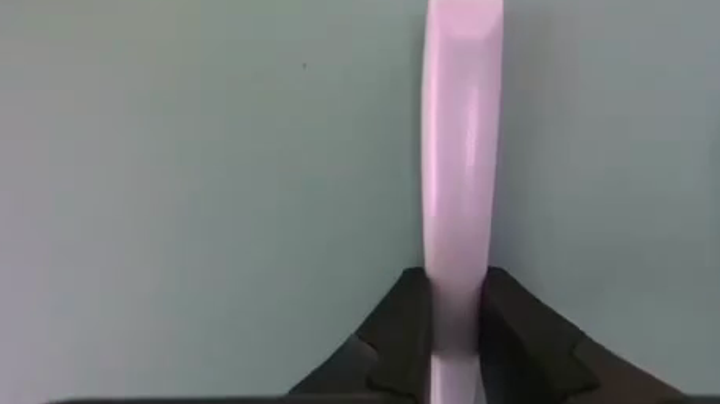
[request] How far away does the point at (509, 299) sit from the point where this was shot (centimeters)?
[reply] 8.5
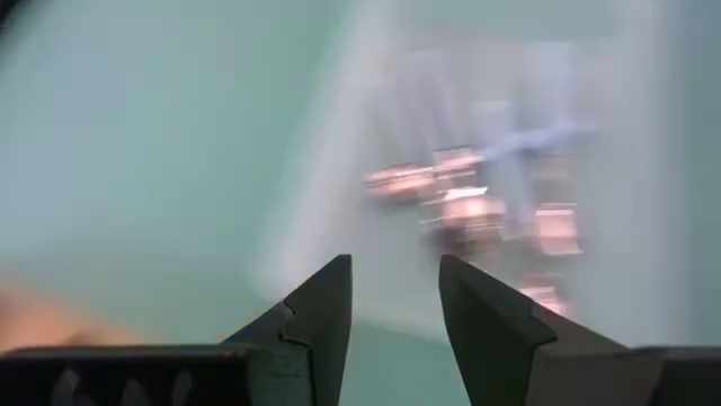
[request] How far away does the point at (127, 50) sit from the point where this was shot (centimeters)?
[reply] 30.3
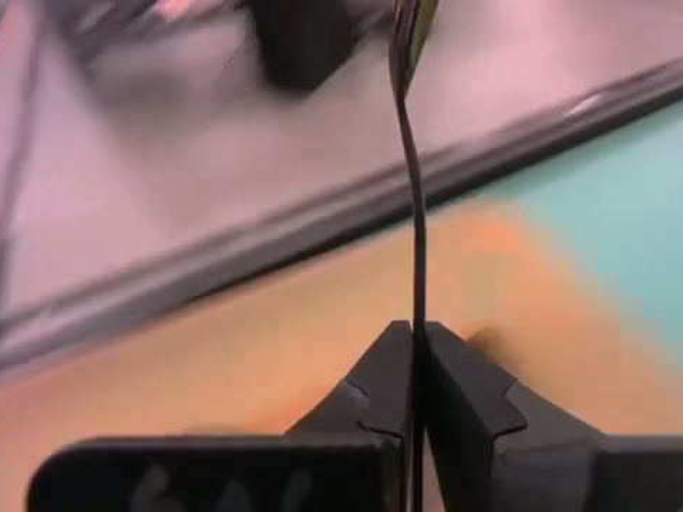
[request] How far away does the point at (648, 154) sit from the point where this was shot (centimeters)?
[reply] 31.4
